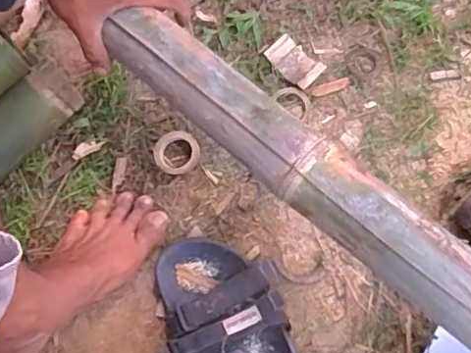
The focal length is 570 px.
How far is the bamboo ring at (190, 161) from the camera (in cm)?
71.2
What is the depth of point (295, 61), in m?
0.73
